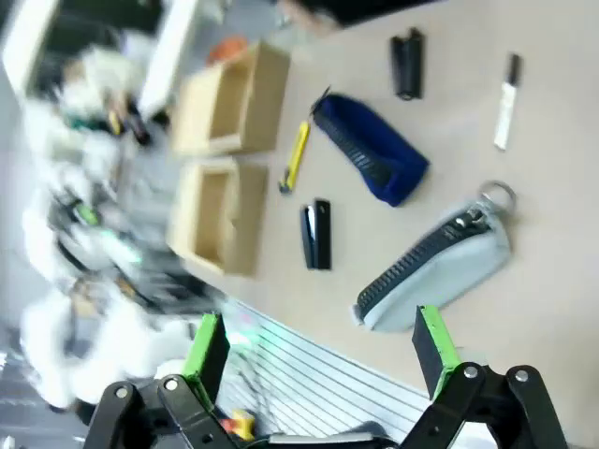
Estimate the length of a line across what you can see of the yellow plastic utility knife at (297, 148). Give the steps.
True size ≈ 15.2 cm
Endpoints: (283, 193), (307, 122)
Size in the image = √((307 - 283)² + (193 - 122)²) = 75 px
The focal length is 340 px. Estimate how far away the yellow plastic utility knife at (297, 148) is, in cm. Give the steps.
Distance from the camera = focal length × true size / size in the image = 340 × 15.2 / 75 = 68.9 cm
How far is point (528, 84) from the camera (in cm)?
33.3
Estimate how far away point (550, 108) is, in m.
0.31
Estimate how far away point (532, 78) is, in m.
0.33
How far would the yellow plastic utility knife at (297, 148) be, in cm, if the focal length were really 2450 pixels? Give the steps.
Distance from the camera = focal length × true size / size in the image = 2450 × 15.2 / 75 = 496.5 cm
